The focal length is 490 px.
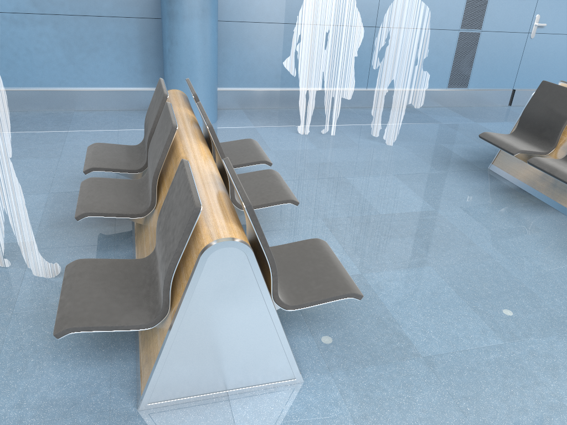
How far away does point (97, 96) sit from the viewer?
18.6 ft

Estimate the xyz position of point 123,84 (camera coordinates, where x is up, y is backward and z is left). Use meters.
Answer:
(1.50, -5.73, 1.86)

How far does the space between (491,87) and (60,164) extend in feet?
19.4

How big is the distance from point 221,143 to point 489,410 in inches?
104

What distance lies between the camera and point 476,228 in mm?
3729

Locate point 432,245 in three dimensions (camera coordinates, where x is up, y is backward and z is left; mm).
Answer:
(-235, -3448, -1048)

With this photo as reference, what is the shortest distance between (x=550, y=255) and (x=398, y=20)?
8.82ft

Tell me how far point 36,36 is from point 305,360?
477 cm

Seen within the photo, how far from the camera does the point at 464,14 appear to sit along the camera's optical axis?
22.5 ft

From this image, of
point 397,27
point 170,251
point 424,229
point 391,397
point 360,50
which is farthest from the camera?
point 360,50

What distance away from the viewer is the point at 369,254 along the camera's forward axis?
10.8 ft

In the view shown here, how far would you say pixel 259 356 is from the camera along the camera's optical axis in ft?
6.91

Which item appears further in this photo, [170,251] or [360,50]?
[360,50]

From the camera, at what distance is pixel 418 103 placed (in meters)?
5.04

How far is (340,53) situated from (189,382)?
3.99 meters

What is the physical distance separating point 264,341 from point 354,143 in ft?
11.8

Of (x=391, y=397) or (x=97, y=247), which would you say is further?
(x=97, y=247)

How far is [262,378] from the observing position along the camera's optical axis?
7.12 ft

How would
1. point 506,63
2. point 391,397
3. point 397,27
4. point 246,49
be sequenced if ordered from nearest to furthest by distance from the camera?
point 391,397
point 397,27
point 246,49
point 506,63

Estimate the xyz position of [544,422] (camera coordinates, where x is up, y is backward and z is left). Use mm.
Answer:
(-915, -2138, -1135)

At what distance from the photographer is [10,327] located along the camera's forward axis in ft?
8.01

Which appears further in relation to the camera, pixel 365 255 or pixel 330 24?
pixel 330 24

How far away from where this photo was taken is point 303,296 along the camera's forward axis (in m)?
2.19
